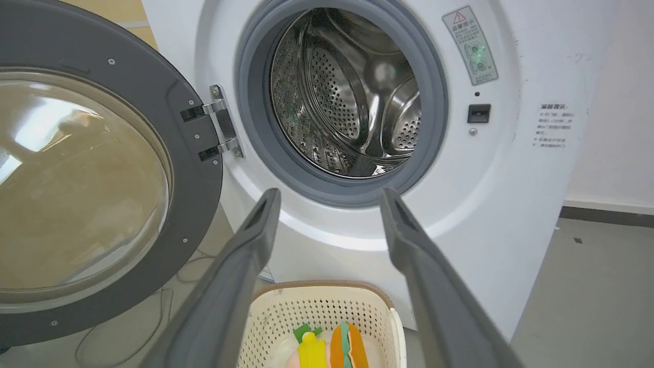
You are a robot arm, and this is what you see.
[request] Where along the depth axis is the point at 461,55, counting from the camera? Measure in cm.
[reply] 26.5 cm
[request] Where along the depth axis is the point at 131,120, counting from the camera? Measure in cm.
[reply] 35.2 cm
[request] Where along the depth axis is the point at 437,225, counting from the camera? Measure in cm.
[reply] 37.7 cm
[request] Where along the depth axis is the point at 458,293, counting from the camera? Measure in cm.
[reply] 6.6 cm
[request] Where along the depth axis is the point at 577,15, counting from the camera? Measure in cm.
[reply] 19.6 cm
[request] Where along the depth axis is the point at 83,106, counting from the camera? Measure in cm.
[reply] 31.2 cm
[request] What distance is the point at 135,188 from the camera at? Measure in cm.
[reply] 37.6 cm
